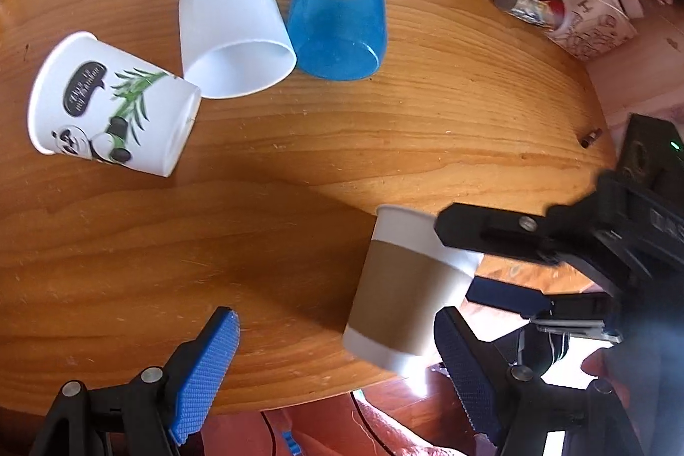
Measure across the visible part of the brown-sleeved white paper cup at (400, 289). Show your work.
Actual span ≈ 4.9 cm
Edge pixels: (359, 277), (451, 305)
Apparent span = √((451 − 359)² + (305 − 277)²) = 96 px
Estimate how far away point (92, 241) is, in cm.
14.4
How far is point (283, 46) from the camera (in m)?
0.150
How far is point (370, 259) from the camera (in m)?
0.156
